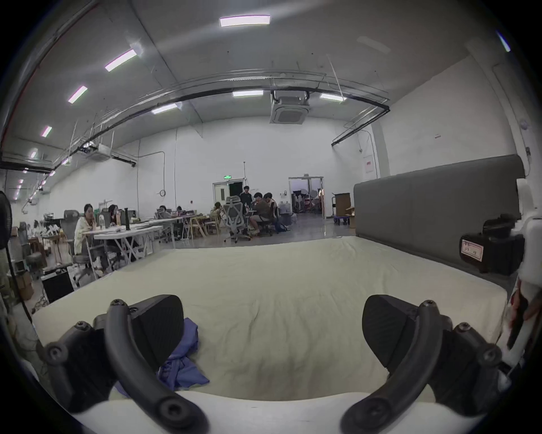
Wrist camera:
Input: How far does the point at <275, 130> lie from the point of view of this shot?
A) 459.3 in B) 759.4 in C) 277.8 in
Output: C
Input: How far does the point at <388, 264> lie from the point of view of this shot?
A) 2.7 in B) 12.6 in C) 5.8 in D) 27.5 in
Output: D
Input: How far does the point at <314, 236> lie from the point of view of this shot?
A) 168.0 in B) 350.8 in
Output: A
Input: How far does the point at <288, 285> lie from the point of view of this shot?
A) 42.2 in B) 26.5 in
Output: B
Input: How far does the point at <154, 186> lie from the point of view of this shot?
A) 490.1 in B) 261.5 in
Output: B
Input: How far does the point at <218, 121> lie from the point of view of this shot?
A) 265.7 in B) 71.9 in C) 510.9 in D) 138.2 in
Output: A
